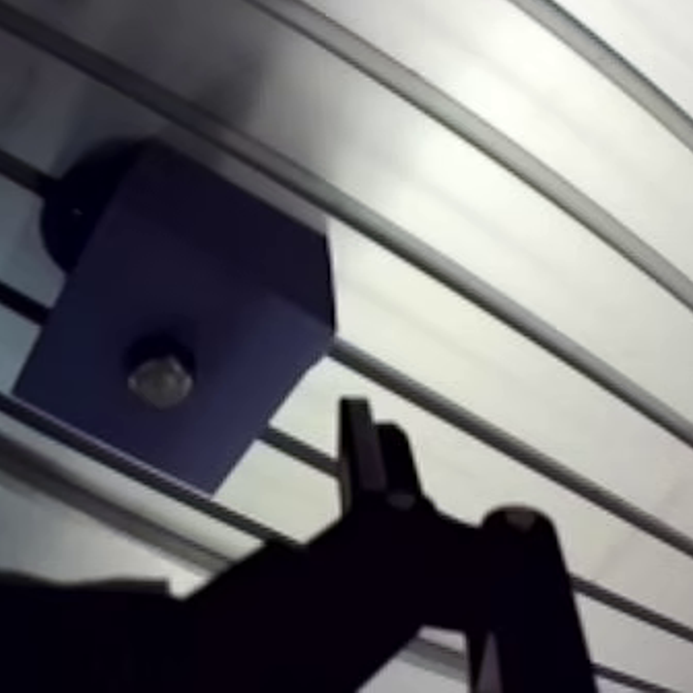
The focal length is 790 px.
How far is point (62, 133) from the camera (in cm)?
27.0
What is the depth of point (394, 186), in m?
0.278
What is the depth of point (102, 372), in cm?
23.4
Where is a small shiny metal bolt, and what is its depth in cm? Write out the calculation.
Pixel: (159, 378)
Edges: (143, 362), (181, 400)
Apparent span = sqrt((181 - 143)^2 + (400 - 362)^2) = 54 px
Physical span ≈ 1.6 cm
Depth = focal length * physical span / apparent span = 790 * 1.6 / 54 = 23.4 cm
